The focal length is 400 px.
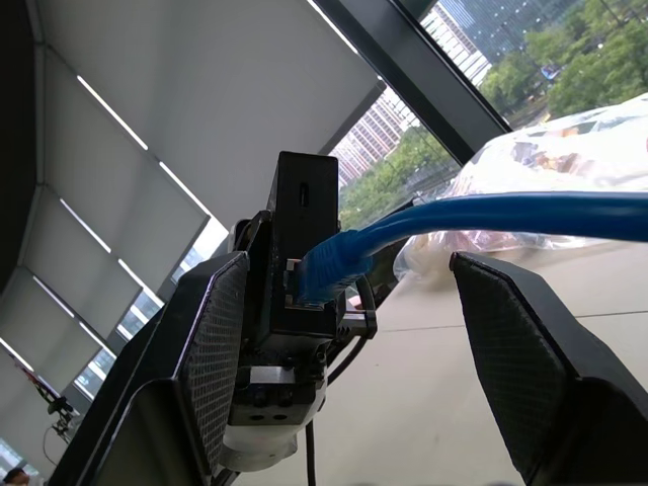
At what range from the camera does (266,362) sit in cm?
16.2

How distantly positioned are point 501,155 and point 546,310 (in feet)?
1.756

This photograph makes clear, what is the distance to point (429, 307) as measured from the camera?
0.552 meters

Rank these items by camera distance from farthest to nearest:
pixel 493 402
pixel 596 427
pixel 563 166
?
pixel 563 166
pixel 493 402
pixel 596 427

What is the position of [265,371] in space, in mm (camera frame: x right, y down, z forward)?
(-21, 52, 162)

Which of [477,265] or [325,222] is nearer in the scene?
[477,265]

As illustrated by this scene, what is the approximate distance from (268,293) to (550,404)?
0.086 m

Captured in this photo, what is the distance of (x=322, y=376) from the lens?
17.1 cm

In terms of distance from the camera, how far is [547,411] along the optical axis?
6.3 centimetres

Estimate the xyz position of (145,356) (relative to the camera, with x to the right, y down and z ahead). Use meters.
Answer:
(-0.026, 0.017, 0.060)

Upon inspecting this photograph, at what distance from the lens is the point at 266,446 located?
21.1cm

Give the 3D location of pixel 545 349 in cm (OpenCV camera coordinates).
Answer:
(3.6, 1.7, 6.4)

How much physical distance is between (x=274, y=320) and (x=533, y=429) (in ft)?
0.242

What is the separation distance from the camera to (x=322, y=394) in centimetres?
18.0

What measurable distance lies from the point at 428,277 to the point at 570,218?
22.02 inches

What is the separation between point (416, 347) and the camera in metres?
0.491

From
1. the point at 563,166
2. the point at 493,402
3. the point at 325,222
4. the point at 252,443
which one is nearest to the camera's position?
the point at 493,402

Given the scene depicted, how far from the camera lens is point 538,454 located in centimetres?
6.6

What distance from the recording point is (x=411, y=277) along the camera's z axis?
0.638 m

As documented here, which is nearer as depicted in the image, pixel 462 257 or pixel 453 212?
pixel 453 212

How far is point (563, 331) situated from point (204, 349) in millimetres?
60

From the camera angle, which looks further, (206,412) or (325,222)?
(325,222)

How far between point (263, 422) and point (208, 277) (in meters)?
0.127
